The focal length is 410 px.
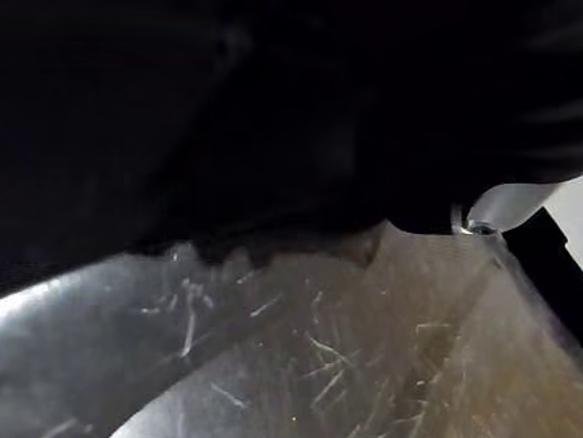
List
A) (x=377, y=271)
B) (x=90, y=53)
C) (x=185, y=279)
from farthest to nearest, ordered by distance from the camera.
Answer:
(x=377, y=271)
(x=185, y=279)
(x=90, y=53)

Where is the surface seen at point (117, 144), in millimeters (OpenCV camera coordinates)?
(-29, -12, 71)

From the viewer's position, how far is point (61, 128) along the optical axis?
66 millimetres

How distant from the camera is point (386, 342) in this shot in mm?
107

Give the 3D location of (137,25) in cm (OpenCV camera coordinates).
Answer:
(-2.3, -2.9, 6.5)

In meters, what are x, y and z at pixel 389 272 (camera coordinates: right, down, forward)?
(0.028, 0.016, 0.115)

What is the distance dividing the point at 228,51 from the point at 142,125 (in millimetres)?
19

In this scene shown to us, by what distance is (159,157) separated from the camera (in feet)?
0.246

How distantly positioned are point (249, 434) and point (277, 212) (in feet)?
0.152

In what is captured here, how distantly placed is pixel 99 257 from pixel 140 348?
0.72 inches

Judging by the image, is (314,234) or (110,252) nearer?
(110,252)

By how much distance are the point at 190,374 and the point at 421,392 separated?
64 mm

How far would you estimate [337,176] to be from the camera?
88 millimetres

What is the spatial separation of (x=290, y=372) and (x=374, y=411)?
2.6 cm

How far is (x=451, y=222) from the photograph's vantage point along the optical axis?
0.300ft

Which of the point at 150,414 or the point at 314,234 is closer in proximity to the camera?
the point at 150,414

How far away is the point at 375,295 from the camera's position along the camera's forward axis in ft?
0.360

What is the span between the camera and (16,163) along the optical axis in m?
0.064

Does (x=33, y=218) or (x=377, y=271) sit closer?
(x=33, y=218)

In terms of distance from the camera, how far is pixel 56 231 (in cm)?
7.0

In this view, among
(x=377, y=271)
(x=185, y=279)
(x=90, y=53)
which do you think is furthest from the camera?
(x=377, y=271)

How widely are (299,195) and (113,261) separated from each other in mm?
40

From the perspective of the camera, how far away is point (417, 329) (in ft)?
0.377
